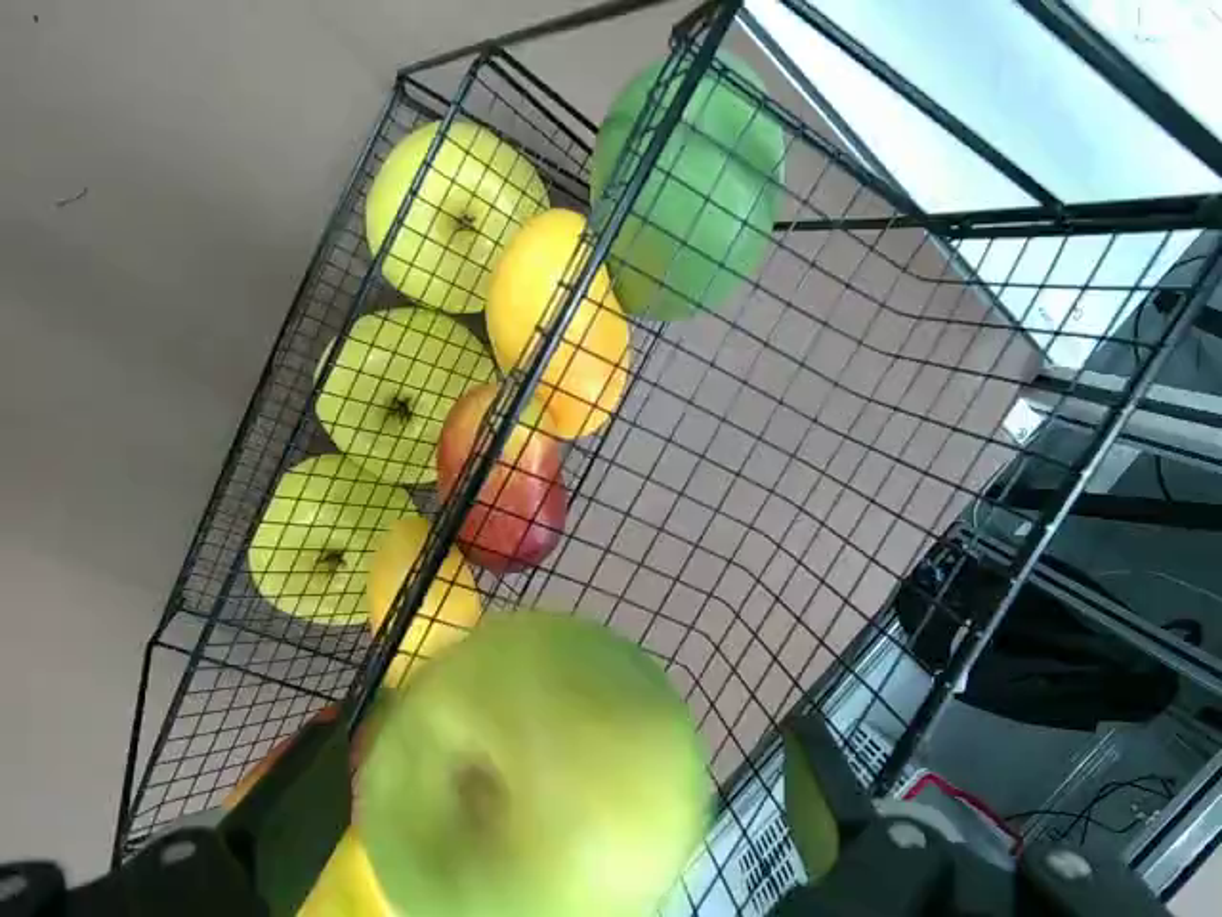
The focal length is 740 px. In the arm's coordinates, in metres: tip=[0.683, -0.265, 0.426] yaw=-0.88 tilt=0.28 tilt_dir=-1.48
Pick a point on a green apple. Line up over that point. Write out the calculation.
Green apple: at (535, 772)
Spot straight below the gripper: (573, 720)
Error right in the picture ≈ -0.010 m
Error up in the picture ≈ -0.002 m
Picture right, in the arm's axes = (cos(yaw), sin(yaw)) = (cos(-0.88), sin(-0.88)) = (0.637, -0.771)
Picture up, in the arm's axes = (-sin(yaw), cos(yaw)) = (0.771, 0.637)
Move = error right * picture right + error up * picture up = -0.010 * (0.637, -0.771) + (-0.002) * (0.771, 0.637) = (-0.008, 0.006) m
Target = tip + move = (0.683, -0.265) + (-0.008, 0.006) = (0.675, -0.259) m
Distance to move = sqrt((-0.008)^2 + 0.006^2) = 0.010 m
Lined up before the move (within 0.02 m)? 0.010 < 0.02, so yes
